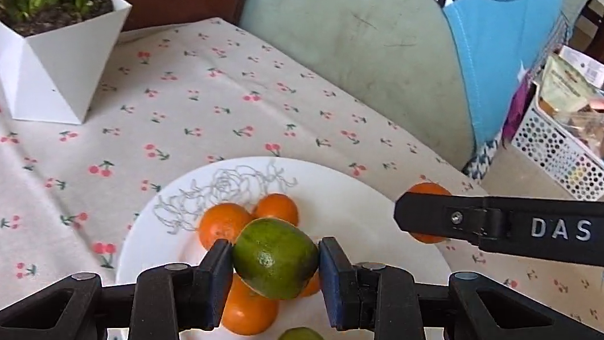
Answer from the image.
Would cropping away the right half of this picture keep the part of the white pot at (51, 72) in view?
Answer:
yes
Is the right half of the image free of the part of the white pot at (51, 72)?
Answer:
yes
